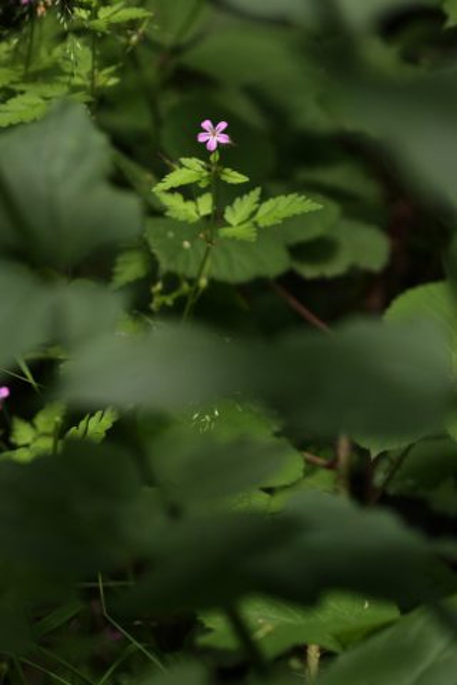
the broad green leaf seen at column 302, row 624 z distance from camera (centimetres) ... 60.2
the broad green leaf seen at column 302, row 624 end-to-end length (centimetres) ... 7.8
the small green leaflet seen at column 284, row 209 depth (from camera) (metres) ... 0.705
